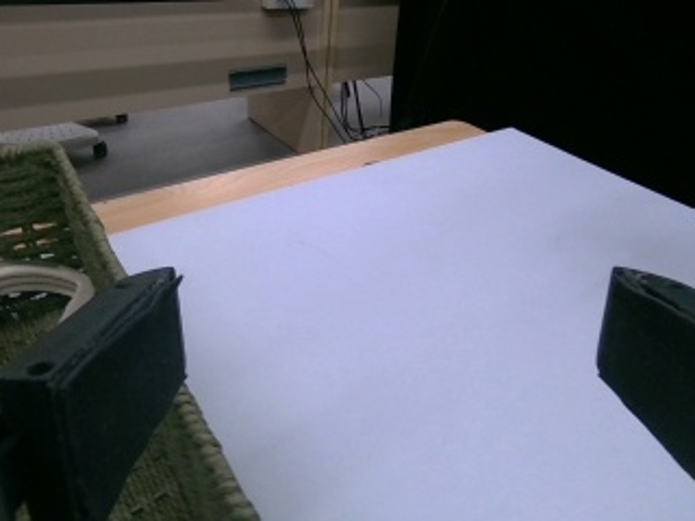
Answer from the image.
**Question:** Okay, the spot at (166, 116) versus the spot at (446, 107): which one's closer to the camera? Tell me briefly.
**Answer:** The spot at (446, 107).

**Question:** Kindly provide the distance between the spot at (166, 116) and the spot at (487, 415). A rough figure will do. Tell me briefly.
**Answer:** 2178 mm or so.

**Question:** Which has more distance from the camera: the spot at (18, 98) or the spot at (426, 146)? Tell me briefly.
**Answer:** The spot at (18, 98).

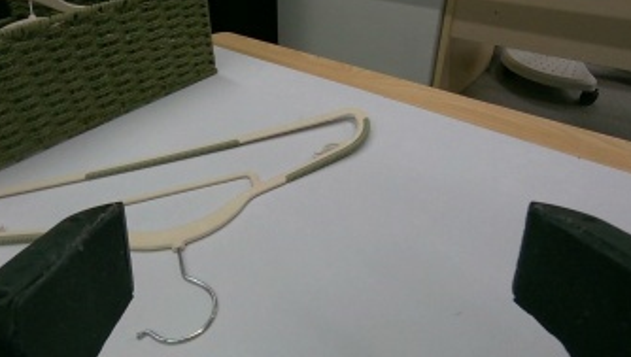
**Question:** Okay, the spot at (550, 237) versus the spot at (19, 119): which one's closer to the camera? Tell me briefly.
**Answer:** The spot at (550, 237).

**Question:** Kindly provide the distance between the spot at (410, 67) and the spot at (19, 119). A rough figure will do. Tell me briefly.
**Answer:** 1411 mm or so.

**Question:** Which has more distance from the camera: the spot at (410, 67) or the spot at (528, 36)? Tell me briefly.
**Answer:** The spot at (410, 67).

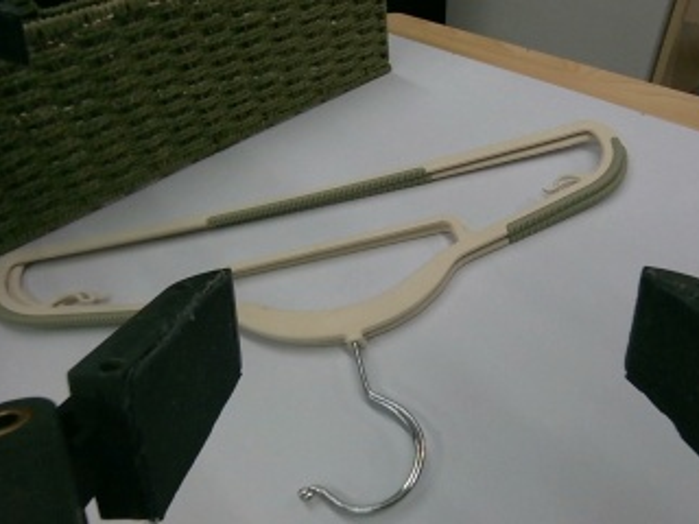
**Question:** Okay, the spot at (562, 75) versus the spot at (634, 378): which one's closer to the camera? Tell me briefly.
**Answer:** The spot at (634, 378).

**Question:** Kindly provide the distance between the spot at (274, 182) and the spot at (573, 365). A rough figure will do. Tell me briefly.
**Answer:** 236 mm or so.

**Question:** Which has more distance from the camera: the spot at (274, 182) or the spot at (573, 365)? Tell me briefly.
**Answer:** The spot at (274, 182).

